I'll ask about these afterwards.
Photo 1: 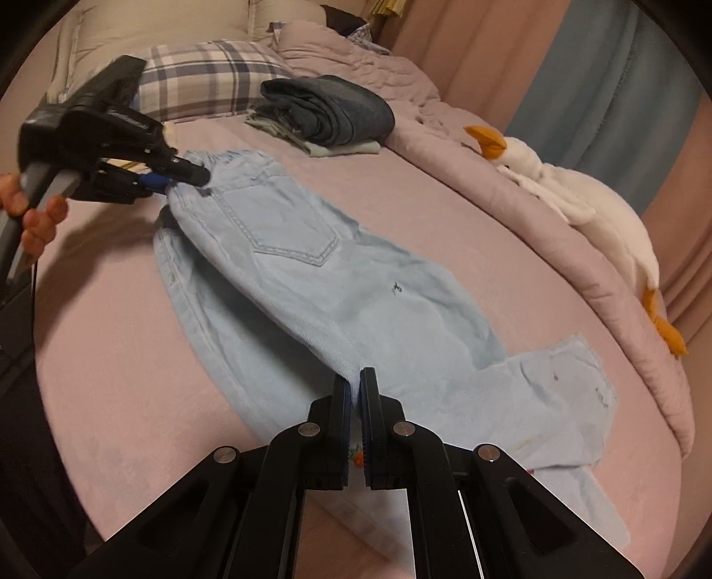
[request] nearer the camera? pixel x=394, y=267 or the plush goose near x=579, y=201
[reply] pixel x=394, y=267
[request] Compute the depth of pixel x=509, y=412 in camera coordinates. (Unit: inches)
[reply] 7.9 in
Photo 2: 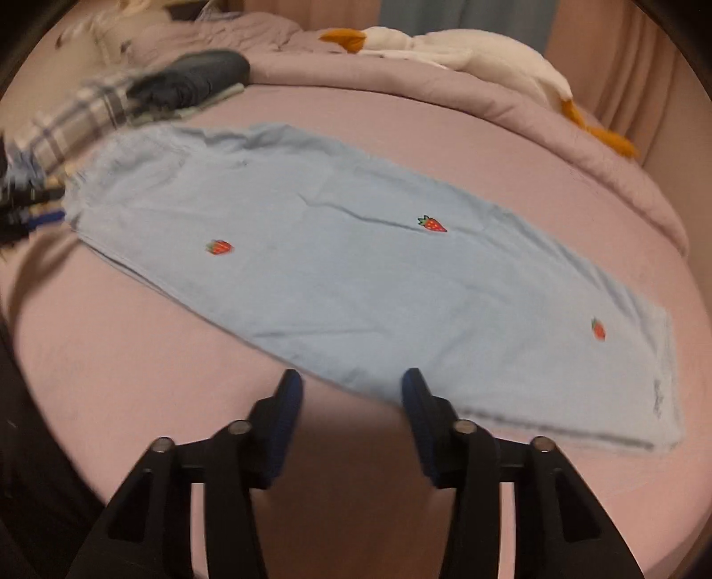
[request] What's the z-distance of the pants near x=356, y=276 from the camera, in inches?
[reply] 7.2 in
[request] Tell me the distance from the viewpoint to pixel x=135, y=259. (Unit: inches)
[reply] 7.3 in
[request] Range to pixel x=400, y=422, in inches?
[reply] 5.4 in
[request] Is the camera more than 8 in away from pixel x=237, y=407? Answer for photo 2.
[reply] no
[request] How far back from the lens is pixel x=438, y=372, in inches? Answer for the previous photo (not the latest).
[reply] 8.2 in
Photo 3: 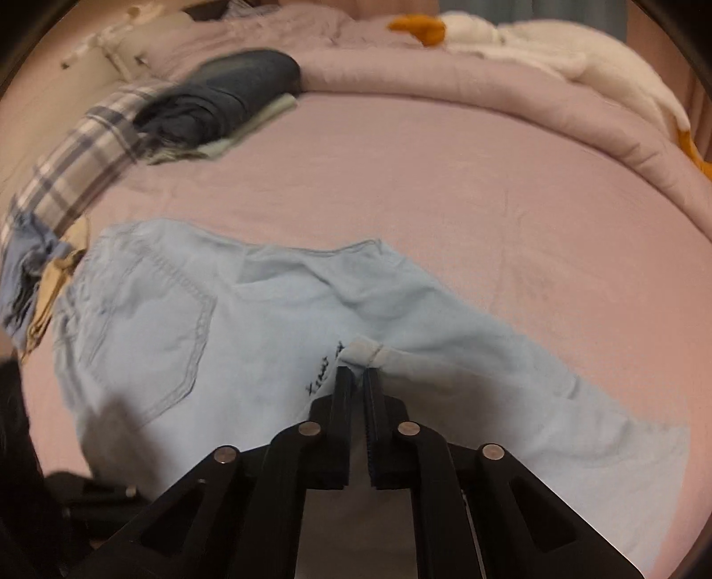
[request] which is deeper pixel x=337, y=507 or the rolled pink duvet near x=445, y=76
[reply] the rolled pink duvet near x=445, y=76
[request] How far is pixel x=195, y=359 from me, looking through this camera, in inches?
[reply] 6.1 in
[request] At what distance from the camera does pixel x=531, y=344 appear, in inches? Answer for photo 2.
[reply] 6.3 in
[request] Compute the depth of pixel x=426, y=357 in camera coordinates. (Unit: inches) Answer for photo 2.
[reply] 6.1 in
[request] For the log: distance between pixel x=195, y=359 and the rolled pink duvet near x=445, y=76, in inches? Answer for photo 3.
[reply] 17.3 in
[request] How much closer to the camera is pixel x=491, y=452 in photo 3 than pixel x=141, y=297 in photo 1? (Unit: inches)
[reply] 4.0 in
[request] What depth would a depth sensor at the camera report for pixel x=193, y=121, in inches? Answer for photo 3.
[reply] 9.7 in
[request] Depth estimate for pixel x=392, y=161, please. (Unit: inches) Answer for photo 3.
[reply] 9.6 in
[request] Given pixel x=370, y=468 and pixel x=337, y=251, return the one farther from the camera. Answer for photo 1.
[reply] pixel x=337, y=251
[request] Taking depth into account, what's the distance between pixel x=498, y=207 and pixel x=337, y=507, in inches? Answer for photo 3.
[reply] 9.2 in
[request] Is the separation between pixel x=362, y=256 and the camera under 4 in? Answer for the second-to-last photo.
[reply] no
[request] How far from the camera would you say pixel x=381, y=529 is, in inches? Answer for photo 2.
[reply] 4.1 in
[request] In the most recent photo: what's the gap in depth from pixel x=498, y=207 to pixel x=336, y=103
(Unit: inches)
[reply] 6.3 in
